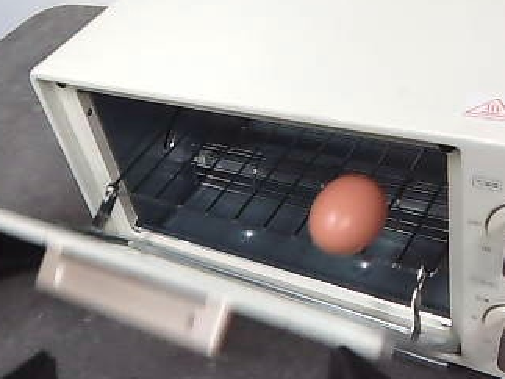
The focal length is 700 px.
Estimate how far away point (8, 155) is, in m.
0.795
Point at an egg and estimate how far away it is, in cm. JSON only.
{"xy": [346, 220], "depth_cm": 43.9}
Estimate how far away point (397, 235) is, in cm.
51.6
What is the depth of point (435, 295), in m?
0.430
